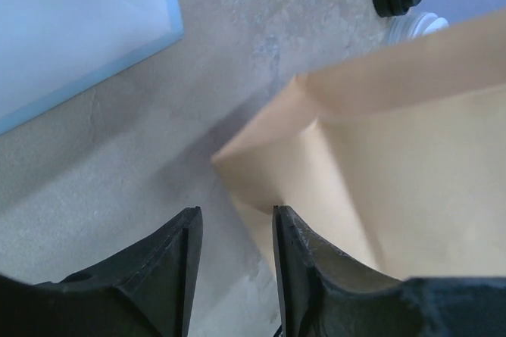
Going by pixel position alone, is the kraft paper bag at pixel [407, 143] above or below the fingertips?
Above.

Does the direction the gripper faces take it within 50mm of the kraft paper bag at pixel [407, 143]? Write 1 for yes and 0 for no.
0

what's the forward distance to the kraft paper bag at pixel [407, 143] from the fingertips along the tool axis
Roughly 0.4in.

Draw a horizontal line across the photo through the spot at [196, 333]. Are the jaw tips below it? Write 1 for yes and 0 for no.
0.

